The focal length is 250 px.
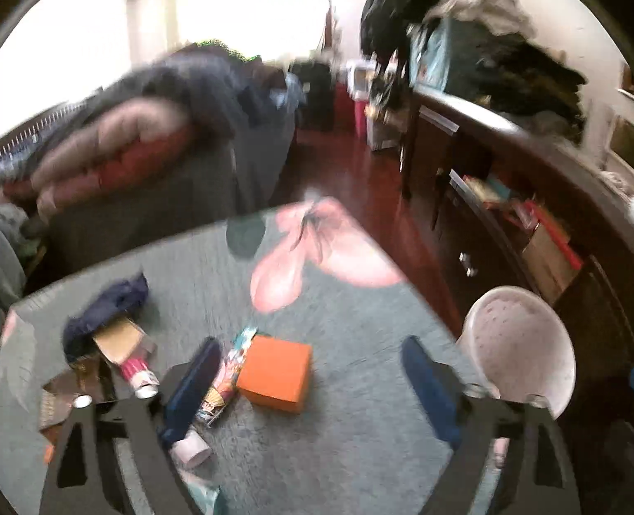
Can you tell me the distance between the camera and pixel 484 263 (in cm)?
60.0

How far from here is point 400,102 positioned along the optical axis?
4.321 ft

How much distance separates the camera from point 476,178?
2.415ft

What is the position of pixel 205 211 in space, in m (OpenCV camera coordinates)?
(-0.213, -0.089, 0.444)

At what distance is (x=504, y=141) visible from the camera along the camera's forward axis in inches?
17.52

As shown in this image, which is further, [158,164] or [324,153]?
[324,153]

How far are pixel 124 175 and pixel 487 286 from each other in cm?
88.8

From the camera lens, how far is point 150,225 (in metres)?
0.432

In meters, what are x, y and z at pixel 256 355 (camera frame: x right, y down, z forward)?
(-0.034, 0.055, 0.133)

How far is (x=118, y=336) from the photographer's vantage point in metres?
0.152

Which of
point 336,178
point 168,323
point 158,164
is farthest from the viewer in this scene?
point 336,178

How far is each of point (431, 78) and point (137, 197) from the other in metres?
1.061

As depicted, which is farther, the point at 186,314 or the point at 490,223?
the point at 490,223

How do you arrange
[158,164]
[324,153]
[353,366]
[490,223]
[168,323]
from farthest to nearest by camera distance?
[324,153], [490,223], [158,164], [168,323], [353,366]

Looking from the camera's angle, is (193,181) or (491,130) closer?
(193,181)

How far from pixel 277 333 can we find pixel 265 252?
0.093 metres

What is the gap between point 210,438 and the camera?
0.121 m

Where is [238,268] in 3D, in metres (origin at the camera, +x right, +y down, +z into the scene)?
(-0.075, 0.010, 0.234)

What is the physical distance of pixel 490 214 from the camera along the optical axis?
58.7cm

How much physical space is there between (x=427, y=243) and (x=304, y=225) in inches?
36.36

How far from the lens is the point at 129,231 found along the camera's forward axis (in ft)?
1.431

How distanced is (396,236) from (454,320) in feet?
1.602

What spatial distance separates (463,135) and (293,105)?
107.7 centimetres
